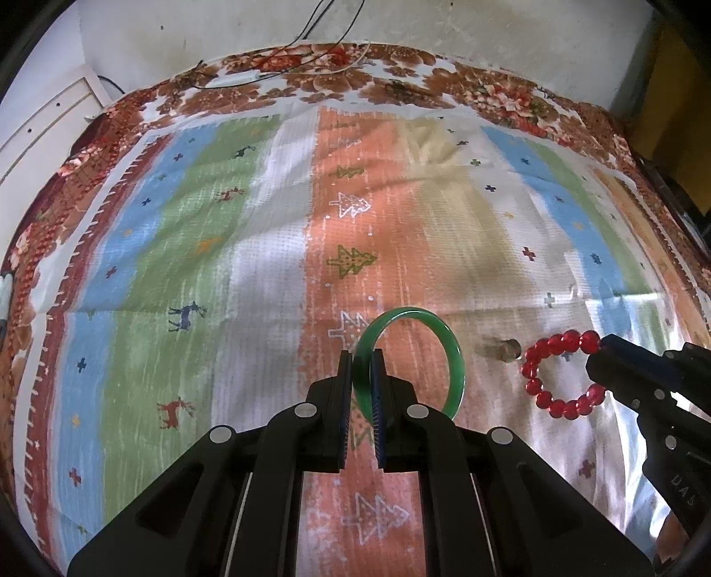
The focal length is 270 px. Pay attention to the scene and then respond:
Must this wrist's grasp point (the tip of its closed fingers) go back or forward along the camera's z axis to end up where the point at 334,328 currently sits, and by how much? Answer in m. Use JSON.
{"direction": "forward", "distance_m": 0.073}

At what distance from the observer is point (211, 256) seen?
0.227 meters

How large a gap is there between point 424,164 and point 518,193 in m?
0.139

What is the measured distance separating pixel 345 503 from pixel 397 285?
0.172 m

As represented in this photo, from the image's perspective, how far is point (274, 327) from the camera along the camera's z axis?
7.83 inches

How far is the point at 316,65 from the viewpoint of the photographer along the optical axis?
51.5 cm

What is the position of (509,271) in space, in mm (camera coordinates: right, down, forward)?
(147, -22, 241)

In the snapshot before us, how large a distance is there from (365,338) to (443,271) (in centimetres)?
13.8

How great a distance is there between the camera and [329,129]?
357 millimetres

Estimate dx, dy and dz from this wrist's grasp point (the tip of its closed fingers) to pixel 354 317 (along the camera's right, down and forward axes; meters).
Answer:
(-0.004, -0.016, 0.080)

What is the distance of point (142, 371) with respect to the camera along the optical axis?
0.535 ft

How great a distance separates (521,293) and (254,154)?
1.198 feet

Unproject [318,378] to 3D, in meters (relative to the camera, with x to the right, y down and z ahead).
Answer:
(-0.029, 0.059, 0.182)

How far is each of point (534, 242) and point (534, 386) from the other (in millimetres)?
185

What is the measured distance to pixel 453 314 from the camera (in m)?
0.215

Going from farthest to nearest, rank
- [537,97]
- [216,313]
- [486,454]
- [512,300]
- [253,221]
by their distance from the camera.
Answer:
1. [537,97]
2. [253,221]
3. [512,300]
4. [216,313]
5. [486,454]

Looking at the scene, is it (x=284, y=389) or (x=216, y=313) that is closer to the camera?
(x=284, y=389)

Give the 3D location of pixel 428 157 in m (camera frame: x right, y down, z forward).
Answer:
(0.096, -0.191, 0.342)

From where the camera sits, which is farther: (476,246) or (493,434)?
(476,246)

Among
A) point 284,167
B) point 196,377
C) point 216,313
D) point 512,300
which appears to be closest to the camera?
point 196,377

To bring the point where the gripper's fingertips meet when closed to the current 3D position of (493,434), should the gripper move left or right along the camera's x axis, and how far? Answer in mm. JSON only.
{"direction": "right", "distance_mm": 38}

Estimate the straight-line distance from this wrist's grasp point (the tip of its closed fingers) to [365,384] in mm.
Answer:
19

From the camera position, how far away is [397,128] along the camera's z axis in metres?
0.379

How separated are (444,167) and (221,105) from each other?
485mm

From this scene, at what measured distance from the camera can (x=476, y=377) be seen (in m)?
0.188

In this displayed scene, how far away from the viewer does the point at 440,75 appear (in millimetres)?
530

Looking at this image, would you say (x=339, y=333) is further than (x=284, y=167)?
No
